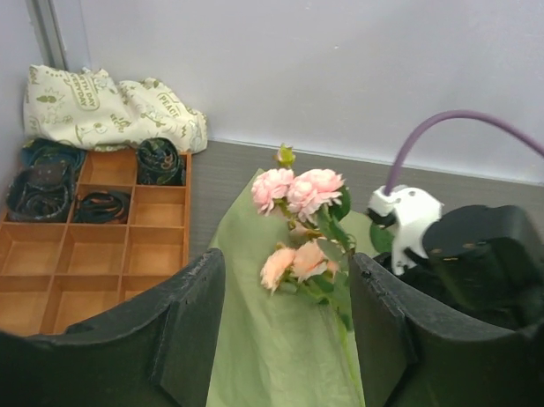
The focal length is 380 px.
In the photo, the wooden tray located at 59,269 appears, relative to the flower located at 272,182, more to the left.
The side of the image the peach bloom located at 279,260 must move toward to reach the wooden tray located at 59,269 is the left.
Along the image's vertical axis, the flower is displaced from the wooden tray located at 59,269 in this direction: up.
